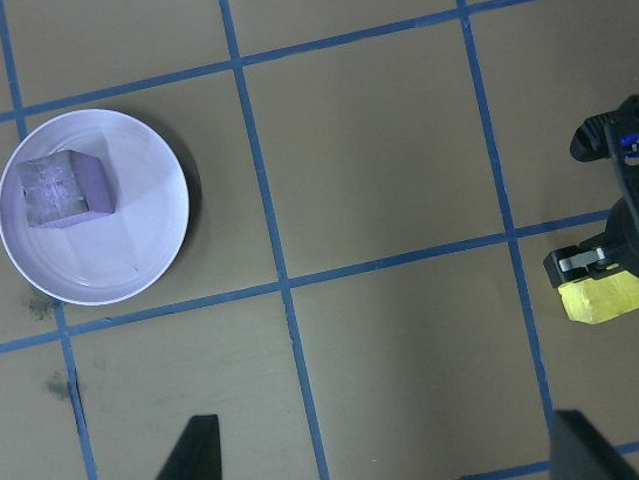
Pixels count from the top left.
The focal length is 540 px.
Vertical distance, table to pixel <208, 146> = 0.0cm.
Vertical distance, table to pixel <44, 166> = 6.1cm.
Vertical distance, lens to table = 56.5cm.
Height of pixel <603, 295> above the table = 6.1cm.
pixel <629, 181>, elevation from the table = 19.0cm.
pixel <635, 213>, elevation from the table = 19.3cm.
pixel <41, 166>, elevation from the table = 6.1cm.
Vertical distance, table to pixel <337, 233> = 0.0cm.
